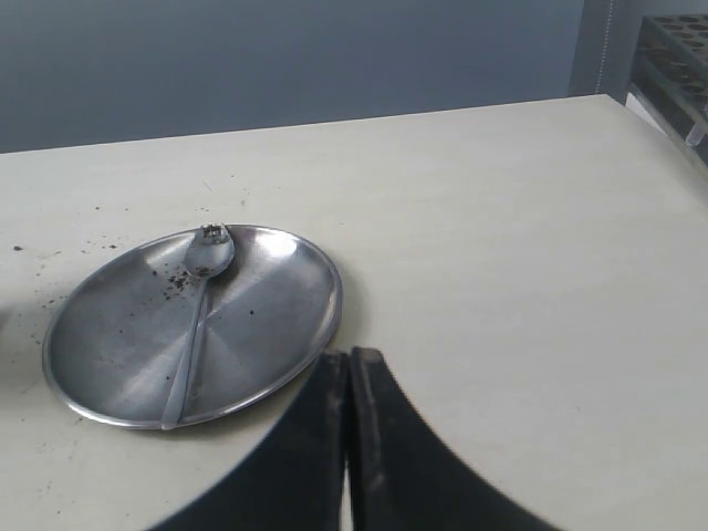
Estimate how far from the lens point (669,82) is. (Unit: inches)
21.6 inches
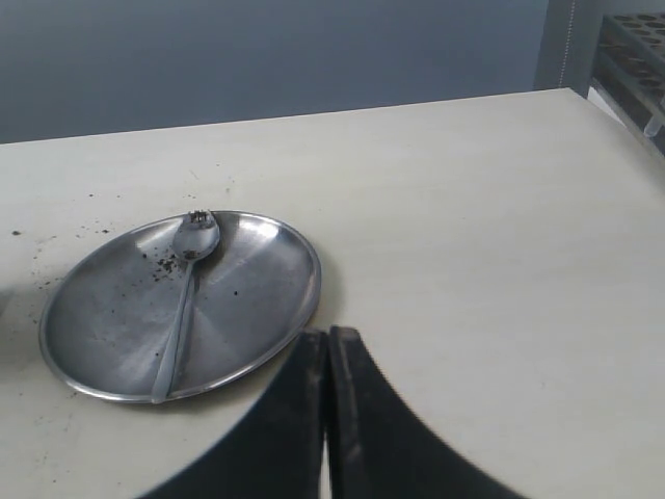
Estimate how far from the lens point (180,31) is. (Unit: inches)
30.9 inches
